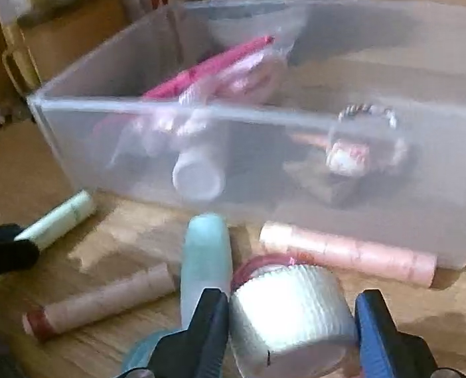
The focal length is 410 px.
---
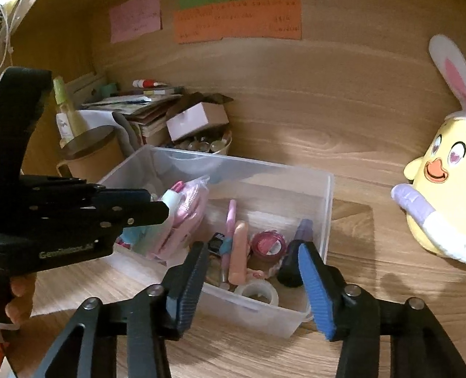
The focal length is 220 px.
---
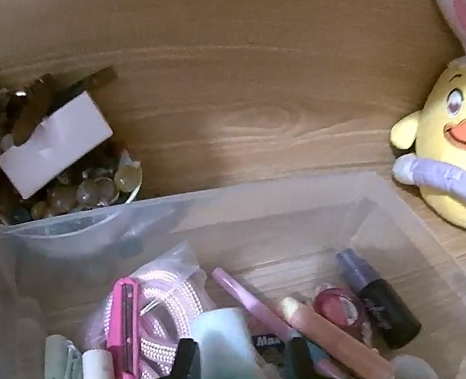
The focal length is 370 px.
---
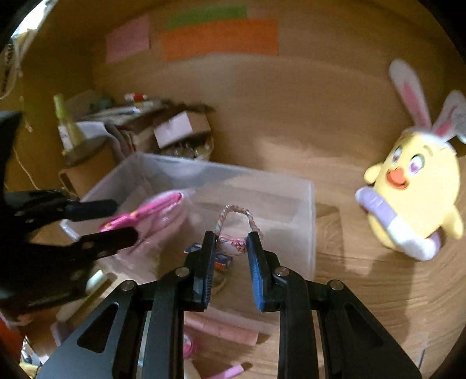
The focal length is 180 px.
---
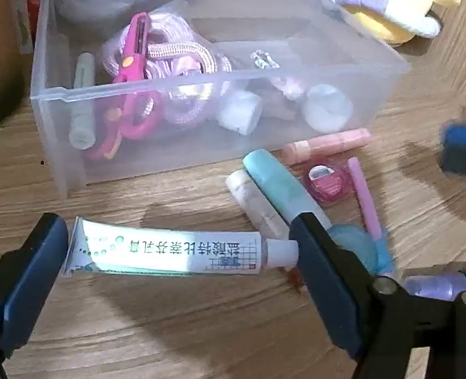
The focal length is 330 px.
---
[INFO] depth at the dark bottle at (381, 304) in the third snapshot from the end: 8 inches
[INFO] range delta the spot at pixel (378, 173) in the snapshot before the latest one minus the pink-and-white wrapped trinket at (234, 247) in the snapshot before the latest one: 4 inches
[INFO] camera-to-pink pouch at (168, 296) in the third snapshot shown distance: 7 inches
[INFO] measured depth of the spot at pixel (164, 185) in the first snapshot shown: 9 inches
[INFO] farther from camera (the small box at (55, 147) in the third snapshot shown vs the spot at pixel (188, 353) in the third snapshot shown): the small box at (55, 147) in the third snapshot shown
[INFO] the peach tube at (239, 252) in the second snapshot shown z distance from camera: 8 inches
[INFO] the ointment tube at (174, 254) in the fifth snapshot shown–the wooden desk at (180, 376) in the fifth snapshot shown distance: 3 inches
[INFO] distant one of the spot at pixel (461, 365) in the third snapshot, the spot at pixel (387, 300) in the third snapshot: the spot at pixel (387, 300) in the third snapshot
